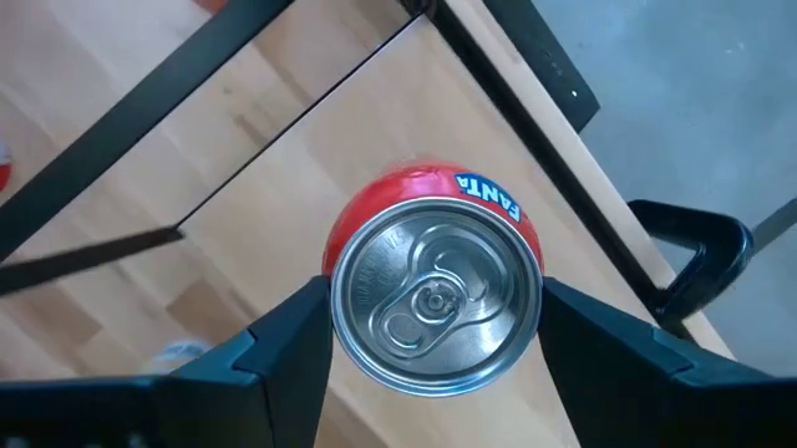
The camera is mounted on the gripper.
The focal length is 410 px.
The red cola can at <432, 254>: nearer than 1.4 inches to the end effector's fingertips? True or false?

true

